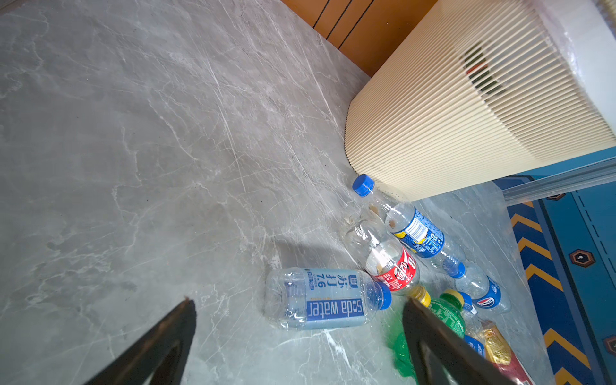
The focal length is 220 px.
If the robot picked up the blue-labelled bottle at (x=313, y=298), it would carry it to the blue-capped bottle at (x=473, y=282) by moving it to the right in the frame.
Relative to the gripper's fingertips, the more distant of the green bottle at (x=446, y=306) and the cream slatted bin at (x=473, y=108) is the green bottle.
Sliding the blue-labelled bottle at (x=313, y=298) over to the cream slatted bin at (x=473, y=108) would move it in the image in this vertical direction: up.
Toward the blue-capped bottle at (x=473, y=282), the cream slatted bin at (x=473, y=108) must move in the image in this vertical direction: down.
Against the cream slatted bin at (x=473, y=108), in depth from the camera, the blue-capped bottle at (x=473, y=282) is farther.
